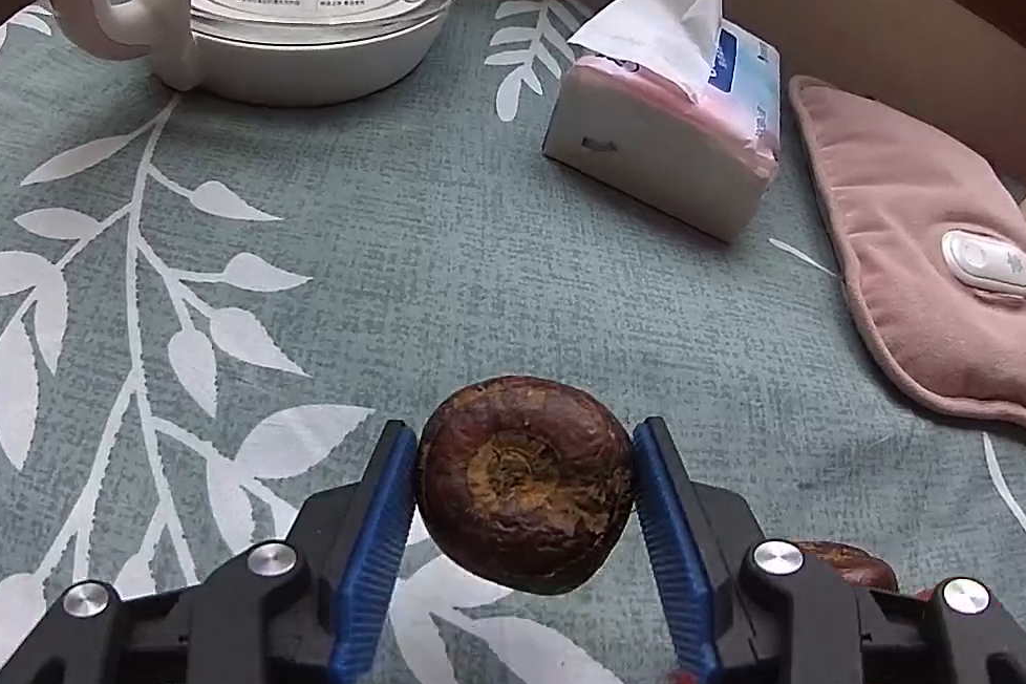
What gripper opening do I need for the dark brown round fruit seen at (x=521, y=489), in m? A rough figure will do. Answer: 0.04 meters
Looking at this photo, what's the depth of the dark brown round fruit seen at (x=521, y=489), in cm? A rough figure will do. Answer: 11 centimeters
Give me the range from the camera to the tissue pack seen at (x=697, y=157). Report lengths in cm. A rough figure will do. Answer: 24 centimeters
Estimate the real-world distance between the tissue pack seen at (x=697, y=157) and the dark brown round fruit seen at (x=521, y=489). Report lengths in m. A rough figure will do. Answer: 0.17 meters
